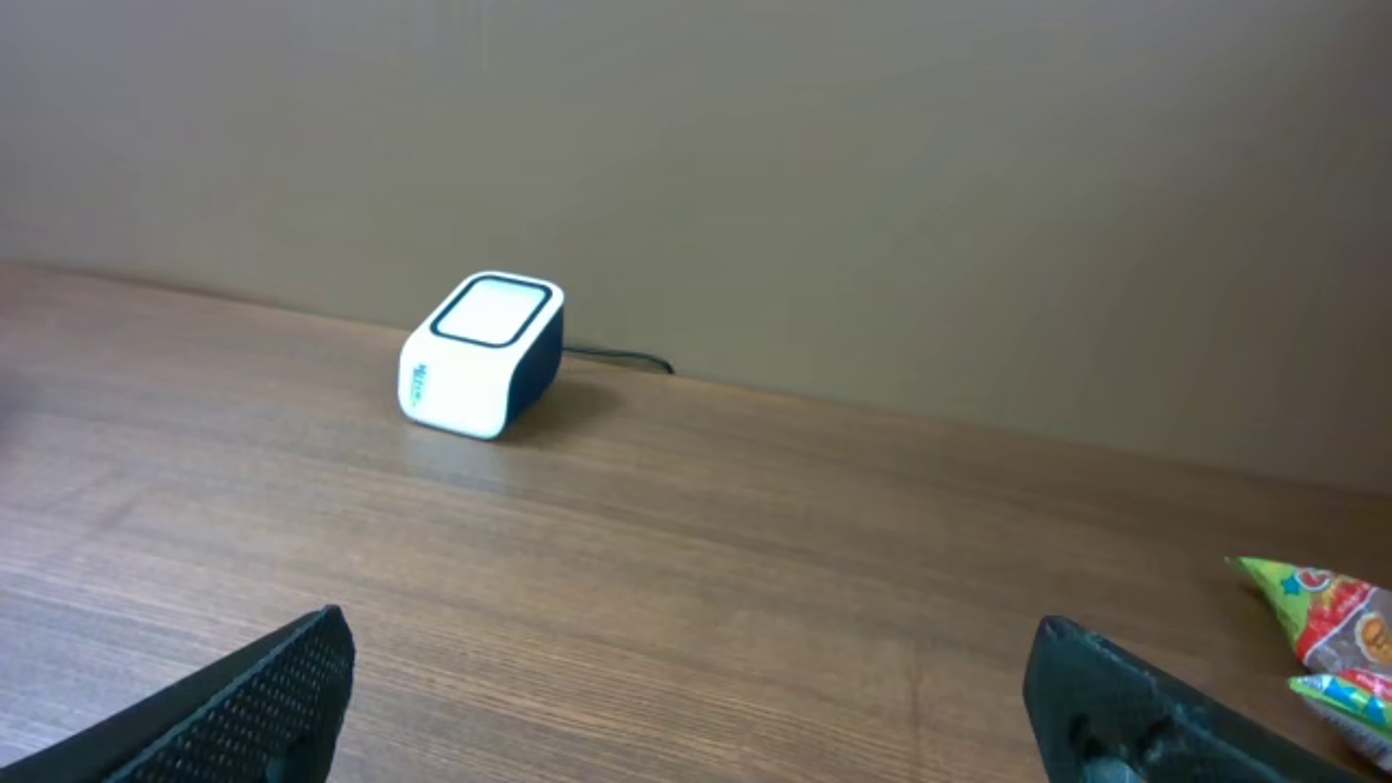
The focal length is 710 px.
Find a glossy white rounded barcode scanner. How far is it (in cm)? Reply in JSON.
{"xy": [481, 355], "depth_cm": 49.7}
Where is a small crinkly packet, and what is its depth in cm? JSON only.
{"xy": [1332, 607], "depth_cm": 36.6}
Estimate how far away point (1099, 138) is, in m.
0.51
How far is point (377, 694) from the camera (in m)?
0.31
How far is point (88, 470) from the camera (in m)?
0.43
